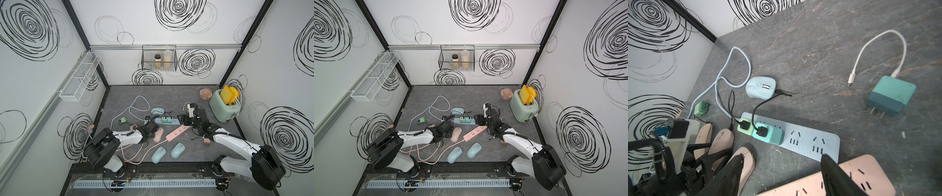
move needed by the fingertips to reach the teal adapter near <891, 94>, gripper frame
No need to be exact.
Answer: The arm brings its fingertips to the teal adapter near <891, 94> by translating the gripper 16 centimetres right, 2 centimetres up and 8 centimetres forward.
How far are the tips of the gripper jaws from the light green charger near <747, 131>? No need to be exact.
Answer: Measured at the fingertips, my distance to the light green charger near <747, 131> is 12 centimetres.
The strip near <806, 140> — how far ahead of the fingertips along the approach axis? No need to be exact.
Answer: Looking down the gripper's axis, the fingertips are behind the strip near <806, 140> by 8 centimetres.
